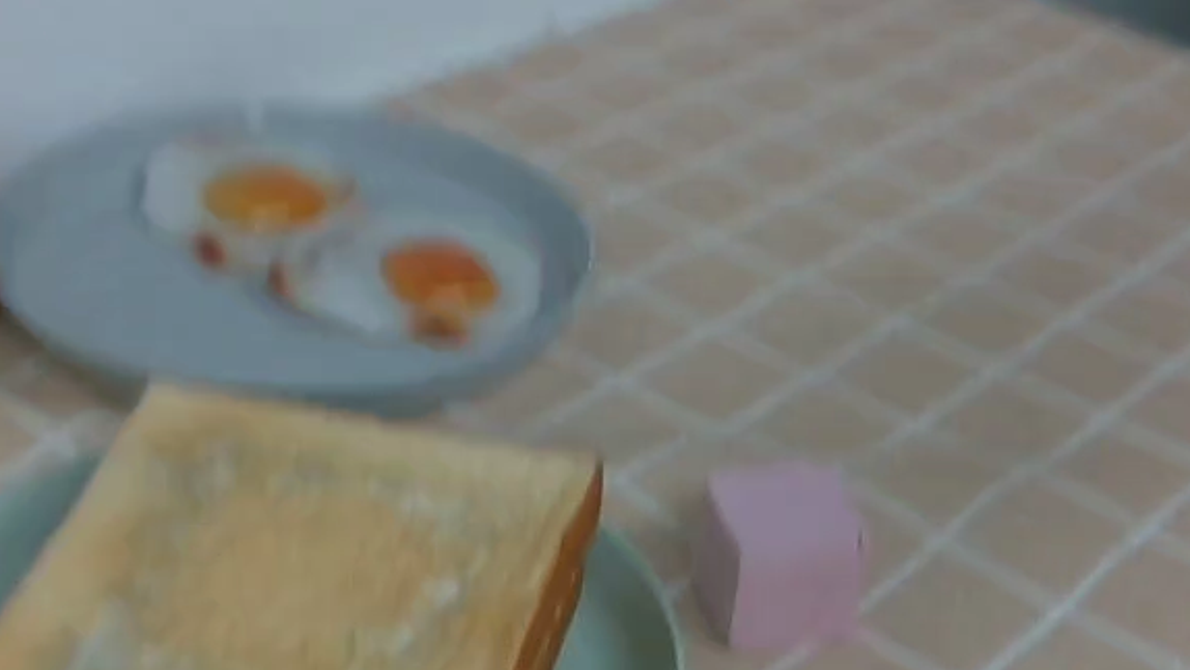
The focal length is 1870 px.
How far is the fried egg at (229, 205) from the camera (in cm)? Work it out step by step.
Real size ~ 6.5 cm
Edges: (142, 198), (341, 216)
Apparent size = sqrt((341 - 142)**2 + (216 - 198)**2) = 200 px
Distance from the camera = focal length * real size / apparent size = 1870 * 6.5 / 200 = 60.8 cm
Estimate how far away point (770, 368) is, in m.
0.589
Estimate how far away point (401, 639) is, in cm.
40.4
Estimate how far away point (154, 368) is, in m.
0.545
